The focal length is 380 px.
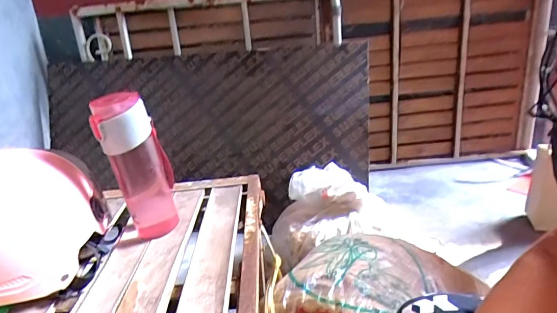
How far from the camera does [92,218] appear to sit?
1.774 ft

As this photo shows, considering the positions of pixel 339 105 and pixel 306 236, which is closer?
pixel 306 236

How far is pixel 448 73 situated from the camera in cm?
196.0

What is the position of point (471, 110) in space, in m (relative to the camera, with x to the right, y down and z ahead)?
(1.017, -0.243, 1.976)

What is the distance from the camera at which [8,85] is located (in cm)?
135.5

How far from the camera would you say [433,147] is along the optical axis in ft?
6.456

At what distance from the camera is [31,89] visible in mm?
1464

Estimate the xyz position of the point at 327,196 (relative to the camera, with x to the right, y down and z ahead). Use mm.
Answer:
(137, 111, 1053)

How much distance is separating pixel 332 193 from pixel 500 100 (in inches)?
56.76

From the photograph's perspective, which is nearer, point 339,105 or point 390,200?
point 339,105

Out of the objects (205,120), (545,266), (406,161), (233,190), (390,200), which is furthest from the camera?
(406,161)

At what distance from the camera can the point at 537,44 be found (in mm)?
1977

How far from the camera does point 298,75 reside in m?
1.319

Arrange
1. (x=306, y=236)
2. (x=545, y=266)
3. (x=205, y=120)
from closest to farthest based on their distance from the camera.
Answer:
(x=545, y=266) < (x=306, y=236) < (x=205, y=120)

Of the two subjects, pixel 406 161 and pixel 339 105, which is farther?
pixel 406 161

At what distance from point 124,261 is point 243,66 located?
2.756ft

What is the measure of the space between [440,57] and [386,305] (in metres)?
1.708

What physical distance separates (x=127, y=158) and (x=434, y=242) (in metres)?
1.026

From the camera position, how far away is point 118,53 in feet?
4.937

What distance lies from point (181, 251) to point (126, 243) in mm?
103

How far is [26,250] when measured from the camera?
1.489ft

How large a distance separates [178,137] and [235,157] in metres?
0.220

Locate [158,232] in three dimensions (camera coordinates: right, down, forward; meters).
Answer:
(-0.194, 0.122, 0.606)
